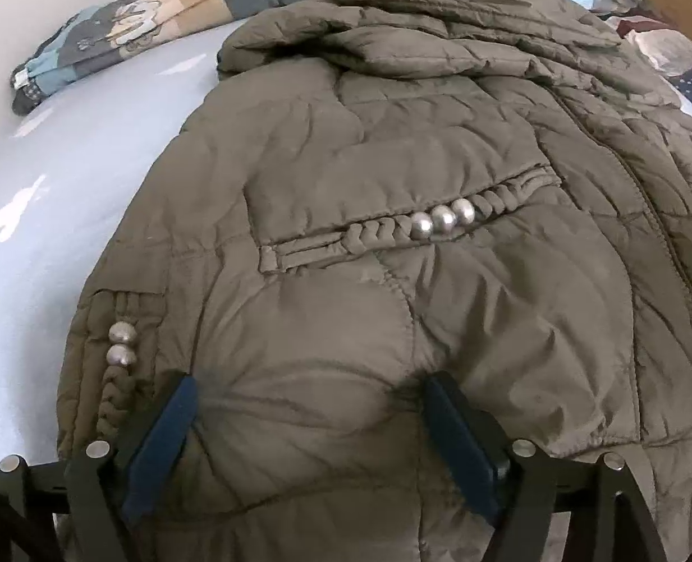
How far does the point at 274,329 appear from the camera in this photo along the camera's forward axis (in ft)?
0.34

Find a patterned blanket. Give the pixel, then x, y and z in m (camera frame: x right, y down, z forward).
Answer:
(134,28), at (-0.443, -0.562, 0.497)

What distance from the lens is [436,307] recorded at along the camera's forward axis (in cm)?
10.7

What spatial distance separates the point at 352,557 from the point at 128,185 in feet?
0.79

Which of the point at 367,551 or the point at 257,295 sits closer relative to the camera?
the point at 367,551

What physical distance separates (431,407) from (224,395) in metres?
0.06

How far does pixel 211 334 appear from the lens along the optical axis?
0.342 feet

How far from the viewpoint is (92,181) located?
208 mm

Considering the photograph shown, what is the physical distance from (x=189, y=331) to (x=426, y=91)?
0.17 meters

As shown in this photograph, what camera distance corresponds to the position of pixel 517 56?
18.0 centimetres

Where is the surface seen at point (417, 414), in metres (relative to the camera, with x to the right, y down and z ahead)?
(0.022, 0.039, 0.095)

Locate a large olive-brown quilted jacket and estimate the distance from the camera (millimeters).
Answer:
[370, 225], 120 millimeters

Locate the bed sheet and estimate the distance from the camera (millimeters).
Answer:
(33, 225), 188 millimeters

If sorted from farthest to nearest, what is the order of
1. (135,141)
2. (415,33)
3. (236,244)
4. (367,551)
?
(135,141) → (415,33) → (236,244) → (367,551)

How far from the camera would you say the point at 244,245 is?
4.80 inches

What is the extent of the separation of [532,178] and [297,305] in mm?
109

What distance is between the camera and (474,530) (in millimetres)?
71

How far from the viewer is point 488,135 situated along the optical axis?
0.14 m

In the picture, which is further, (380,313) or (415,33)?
(415,33)

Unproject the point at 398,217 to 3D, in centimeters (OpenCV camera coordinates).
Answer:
(1.9, -2.3, 12.1)
